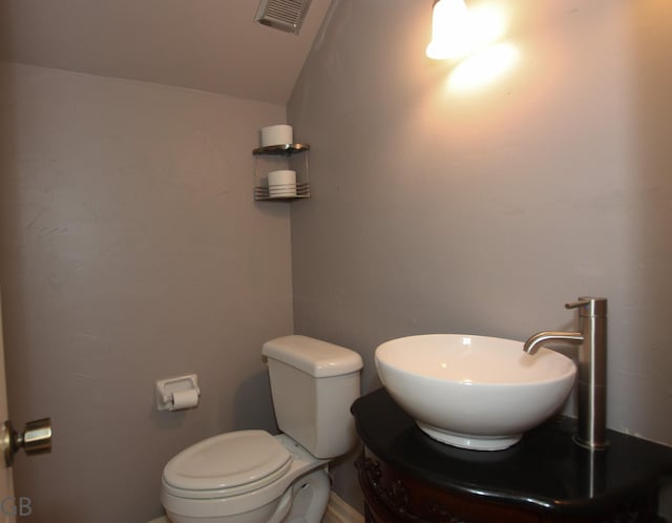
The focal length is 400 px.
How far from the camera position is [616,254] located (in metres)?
0.90

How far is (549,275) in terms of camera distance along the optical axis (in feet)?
3.34

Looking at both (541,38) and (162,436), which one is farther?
(162,436)

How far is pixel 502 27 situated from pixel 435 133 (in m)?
0.33

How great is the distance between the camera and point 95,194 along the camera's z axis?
1.61 metres

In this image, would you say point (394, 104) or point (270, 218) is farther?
point (270, 218)

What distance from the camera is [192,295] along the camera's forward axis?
1.83 metres

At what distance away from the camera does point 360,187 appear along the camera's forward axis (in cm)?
160

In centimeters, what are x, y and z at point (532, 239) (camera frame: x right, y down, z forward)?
(52, -6, 105)

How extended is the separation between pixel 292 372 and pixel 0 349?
1.11 m

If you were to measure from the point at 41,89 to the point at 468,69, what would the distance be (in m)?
1.55

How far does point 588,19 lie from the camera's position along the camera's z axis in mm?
924

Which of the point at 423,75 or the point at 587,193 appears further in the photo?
the point at 423,75

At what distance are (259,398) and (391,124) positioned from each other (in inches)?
56.9

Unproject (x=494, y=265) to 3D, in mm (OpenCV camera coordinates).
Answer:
(454, 11, 1144)

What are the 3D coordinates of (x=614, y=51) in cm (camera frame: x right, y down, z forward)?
(62, -47, 89)

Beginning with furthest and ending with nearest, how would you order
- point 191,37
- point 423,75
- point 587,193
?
point 191,37
point 423,75
point 587,193

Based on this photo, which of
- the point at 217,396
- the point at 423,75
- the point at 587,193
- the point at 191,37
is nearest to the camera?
the point at 587,193

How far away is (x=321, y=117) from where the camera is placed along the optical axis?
1.79 m

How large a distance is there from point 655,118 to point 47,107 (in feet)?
6.30

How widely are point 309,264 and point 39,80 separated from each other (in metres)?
1.29

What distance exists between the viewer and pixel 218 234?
188cm

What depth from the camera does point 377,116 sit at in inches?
59.0
